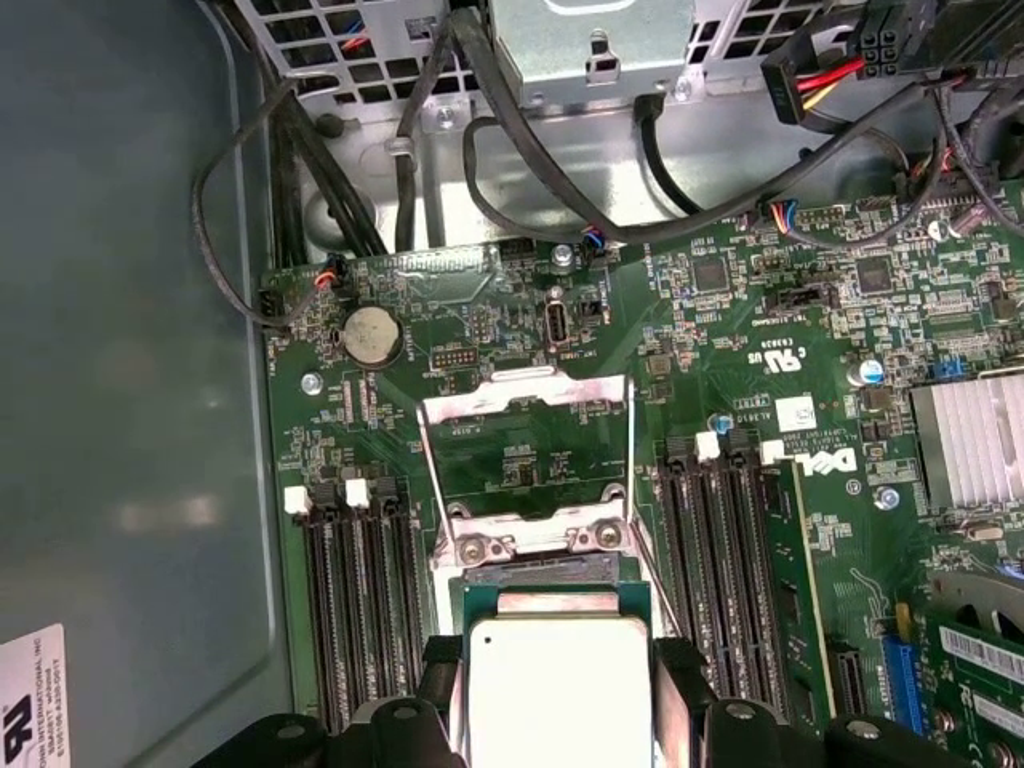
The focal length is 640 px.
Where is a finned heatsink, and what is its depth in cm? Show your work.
Location: (968, 420)
Opposite edges: (967, 382), (982, 504)
Apparent size = √((982 - 967)² + (504 - 382)²) = 123 px
Actual size ≈ 4.1 cm
Distance from the camera = focal length · actual size / apparent size = 640 · 4.1 / 123 = 21.3 cm
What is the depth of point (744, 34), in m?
0.226
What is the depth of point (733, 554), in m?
0.213
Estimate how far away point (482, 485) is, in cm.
22.1
